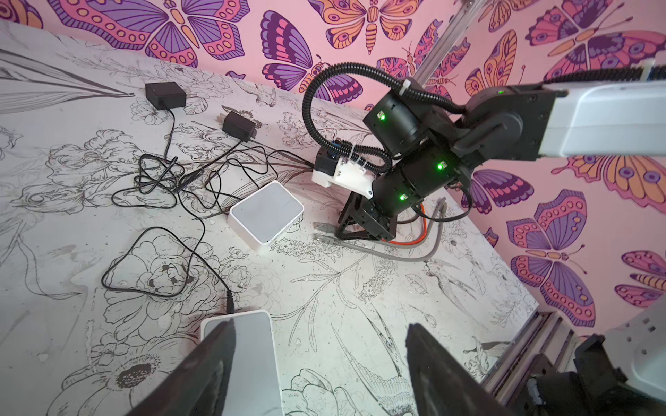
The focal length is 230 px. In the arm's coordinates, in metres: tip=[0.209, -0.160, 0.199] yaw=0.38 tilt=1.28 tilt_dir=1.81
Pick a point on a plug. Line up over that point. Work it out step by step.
Plug: pixel (239, 126)
Spot straight below the gripper: (226, 404)
Gap right in the picture ~ -0.079 m (measured parallel to the ground, though from here the point appears right of the landing spot)
Gap up in the picture ~ 0.361 m
Picture right, in the arm's axes = (cos(yaw), sin(yaw)) = (cos(0.38), sin(0.38)) = (0.929, 0.371)
Picture up, in the arm's axes = (-sin(yaw), cos(yaw)) = (-0.371, 0.929)
Move = gap right * picture right + gap up * picture up = -0.079 * (0.929, 0.371) + 0.361 * (-0.371, 0.929) = (-0.207, 0.306) m
Target = tip + move = (0.209, -0.160) + (-0.207, 0.306) = (0.002, 0.146) m
Distance to move = sqrt((-0.207)**2 + 0.306**2) = 0.369 m
Lined up before the move (within 0.02 m)? 0.369 >= 0.02, so no
